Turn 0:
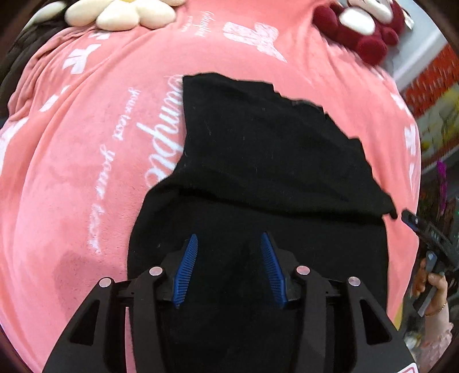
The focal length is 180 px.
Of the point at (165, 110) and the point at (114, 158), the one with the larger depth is the point at (165, 110).
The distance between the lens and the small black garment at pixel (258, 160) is 6.8 in.
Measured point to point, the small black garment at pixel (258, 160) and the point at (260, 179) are 0.8 in apart.
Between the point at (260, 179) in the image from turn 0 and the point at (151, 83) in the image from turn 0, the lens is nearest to the point at (260, 179) in the image from turn 0.
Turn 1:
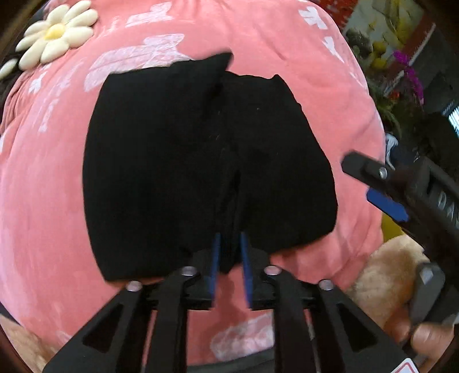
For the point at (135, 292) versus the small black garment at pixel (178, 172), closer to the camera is the point at (135, 292).
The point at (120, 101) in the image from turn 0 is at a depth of 7.0 in.
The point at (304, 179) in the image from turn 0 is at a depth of 7.3 in.
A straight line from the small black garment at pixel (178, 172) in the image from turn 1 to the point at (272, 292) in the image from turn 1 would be 4.6 in long.
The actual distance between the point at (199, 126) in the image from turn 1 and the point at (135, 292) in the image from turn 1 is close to 5.7 in.
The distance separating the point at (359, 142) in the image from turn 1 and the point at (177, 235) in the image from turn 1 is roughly 14.5 in.
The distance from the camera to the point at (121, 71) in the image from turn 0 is 8.3 in.
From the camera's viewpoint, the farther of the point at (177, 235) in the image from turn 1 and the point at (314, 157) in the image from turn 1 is the point at (314, 157) in the image from turn 1.
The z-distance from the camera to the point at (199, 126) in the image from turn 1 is 6.3 in.
